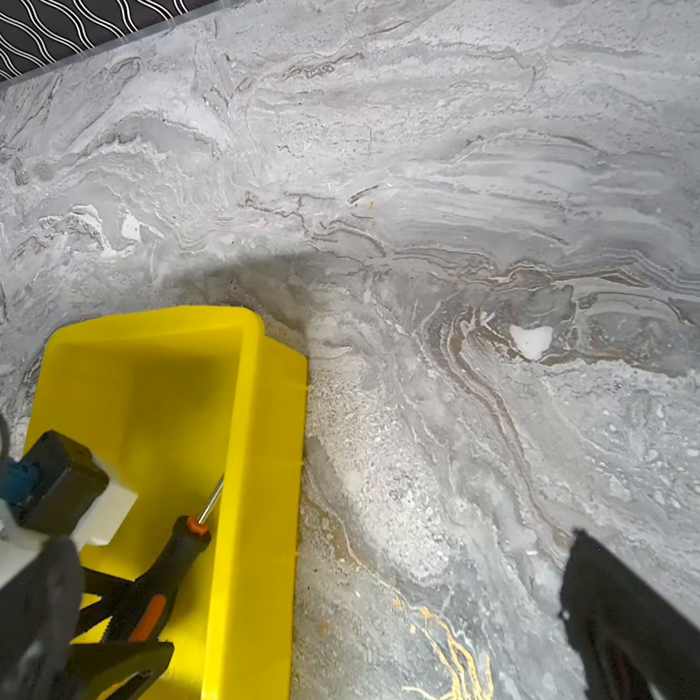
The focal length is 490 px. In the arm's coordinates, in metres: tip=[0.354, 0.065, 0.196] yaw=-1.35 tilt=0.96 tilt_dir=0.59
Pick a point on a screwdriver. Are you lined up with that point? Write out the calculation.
Screwdriver: pixel (146, 602)
Spot straight below the gripper: (487, 531)
Gap right in the image ~ -0.204 m
Gap up in the image ~ -0.038 m
Image right, in the arm's axes = (cos(yaw), sin(yaw)) = (cos(-1.35), sin(-1.35)) = (0.219, -0.976)
Image up, in the arm's axes = (-sin(yaw), cos(yaw)) = (0.976, 0.219)
Move = gap right * image right + gap up * image up = -0.204 * (0.219, -0.976) + (-0.038) * (0.976, 0.219) = (-0.082, 0.191) m
New position = tip + move = (0.354, 0.065) + (-0.082, 0.191) = (0.272, 0.256) m
Length of the move = sqrt((-0.082)**2 + 0.191**2) = 0.208 m
Lined up (within 0.02 m)? 0.208 >= 0.02, so no
